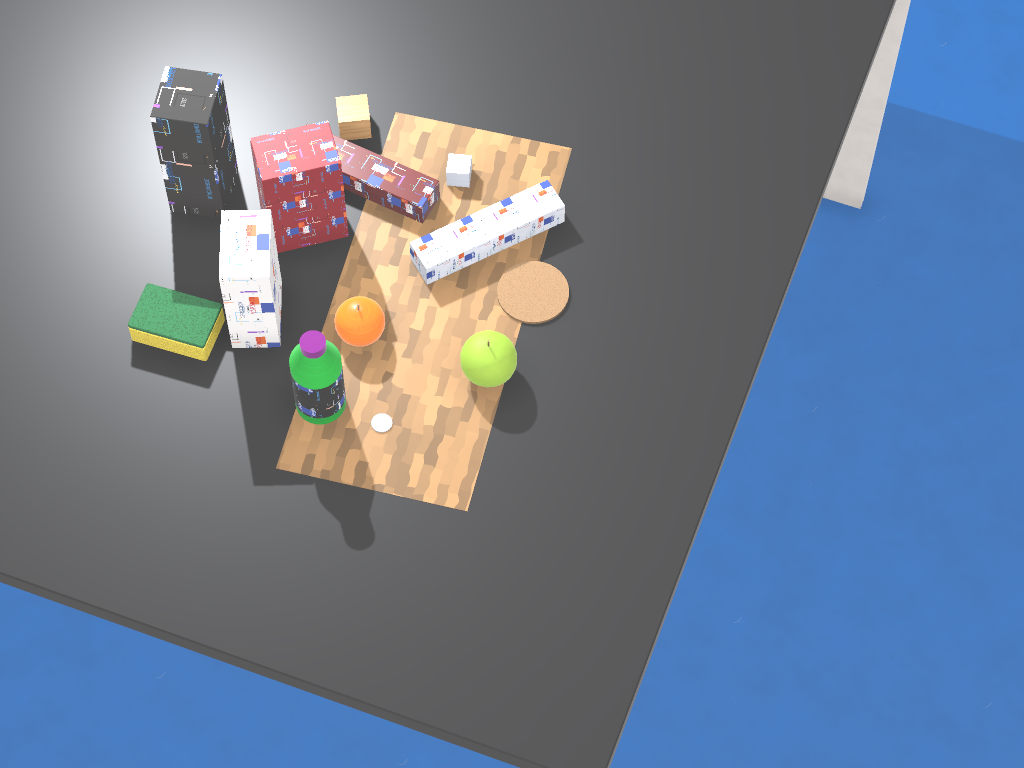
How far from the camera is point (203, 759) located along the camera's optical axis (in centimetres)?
324.1

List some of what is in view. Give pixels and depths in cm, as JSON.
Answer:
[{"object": "box", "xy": [194, 141], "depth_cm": 280.3}]

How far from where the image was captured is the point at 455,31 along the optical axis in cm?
308.9

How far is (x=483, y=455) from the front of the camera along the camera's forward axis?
2.779 metres

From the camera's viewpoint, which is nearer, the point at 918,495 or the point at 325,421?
the point at 325,421

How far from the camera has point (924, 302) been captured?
3.609 metres

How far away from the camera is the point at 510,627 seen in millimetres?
2671

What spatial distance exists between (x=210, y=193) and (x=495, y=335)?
40.4 centimetres

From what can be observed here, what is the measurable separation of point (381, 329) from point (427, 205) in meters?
0.192

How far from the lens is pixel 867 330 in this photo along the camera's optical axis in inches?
141.11

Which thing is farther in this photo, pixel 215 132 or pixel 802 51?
pixel 802 51

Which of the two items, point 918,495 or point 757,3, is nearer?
point 757,3

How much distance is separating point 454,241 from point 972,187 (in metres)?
1.156

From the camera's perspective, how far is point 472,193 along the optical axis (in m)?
2.963

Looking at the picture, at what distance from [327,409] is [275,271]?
7.01 inches

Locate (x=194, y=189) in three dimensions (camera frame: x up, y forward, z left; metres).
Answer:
(0.238, 2.894, 0.388)

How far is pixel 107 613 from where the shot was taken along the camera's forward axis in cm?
268.4

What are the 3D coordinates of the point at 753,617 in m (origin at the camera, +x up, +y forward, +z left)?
(-0.330, 3.349, -0.341)
